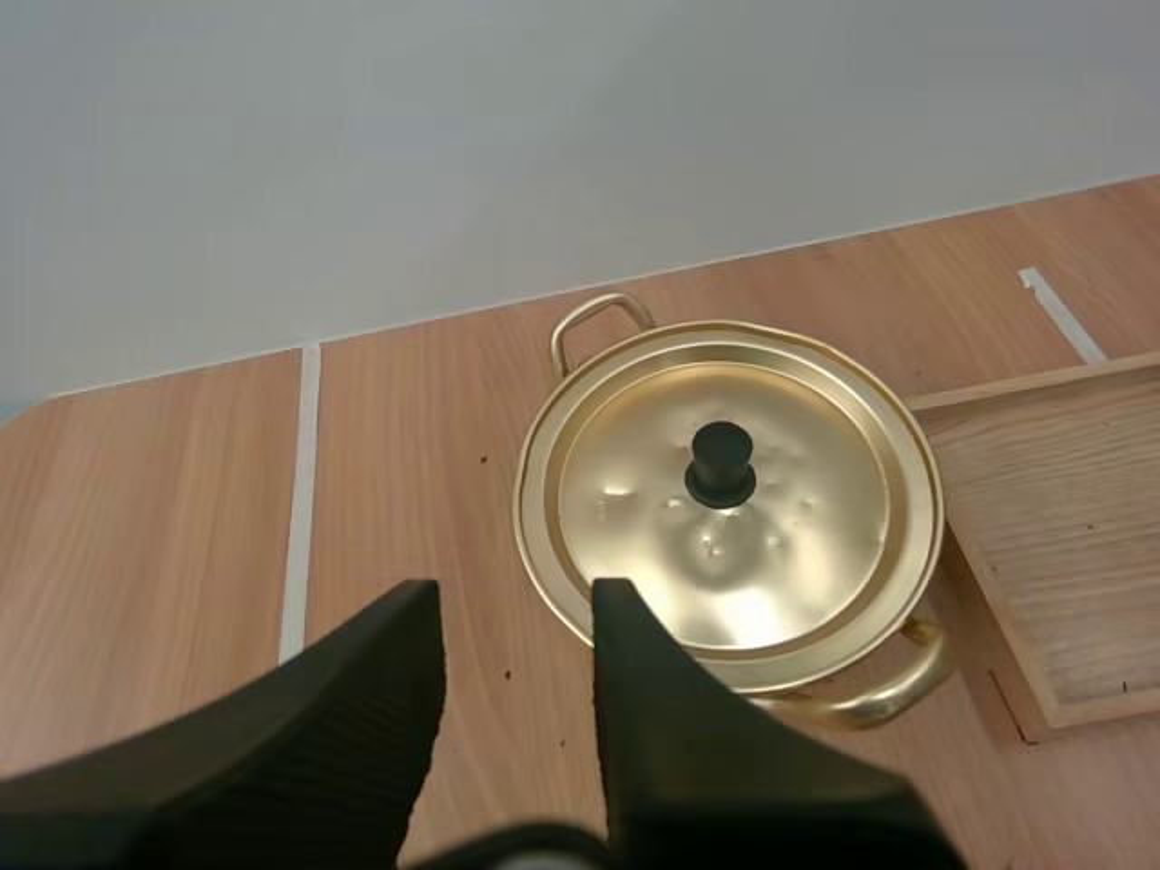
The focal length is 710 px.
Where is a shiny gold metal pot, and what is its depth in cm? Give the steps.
Position in the image: (727, 466)
Edges: (523, 458), (935, 560)
Apparent size = √((935 − 523)² + (560 − 458)²) = 424 px
Physical size ≈ 16.5 cm
Distance from the camera = focal length × physical size / apparent size = 710 × 16.5 / 424 = 27.6 cm
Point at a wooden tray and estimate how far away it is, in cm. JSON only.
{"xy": [1048, 457], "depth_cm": 34.4}
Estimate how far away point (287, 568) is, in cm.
36.7
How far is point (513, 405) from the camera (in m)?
0.412
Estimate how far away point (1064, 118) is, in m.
0.410
